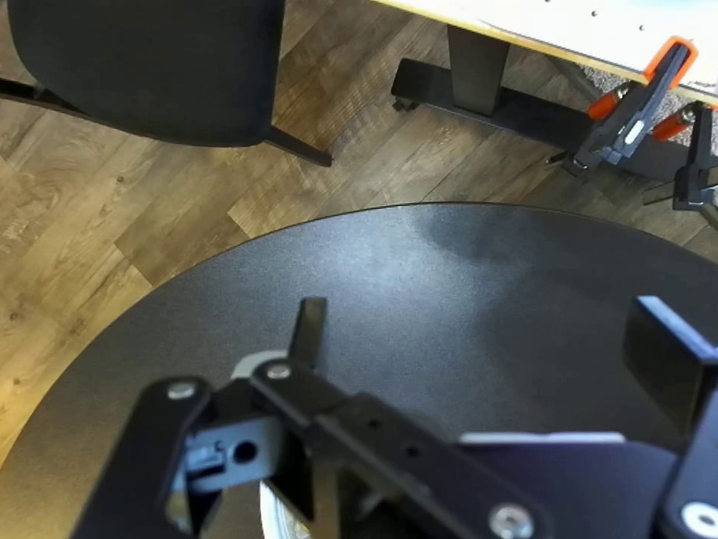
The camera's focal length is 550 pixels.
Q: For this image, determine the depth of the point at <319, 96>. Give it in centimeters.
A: 121.3 centimeters
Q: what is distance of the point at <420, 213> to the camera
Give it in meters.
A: 0.484 meters
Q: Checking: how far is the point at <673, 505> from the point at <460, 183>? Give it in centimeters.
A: 114.6 centimeters
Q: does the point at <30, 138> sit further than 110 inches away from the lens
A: no
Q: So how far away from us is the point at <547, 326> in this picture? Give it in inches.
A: 18.8 inches
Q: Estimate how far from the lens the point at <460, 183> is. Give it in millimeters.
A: 1181 millimeters
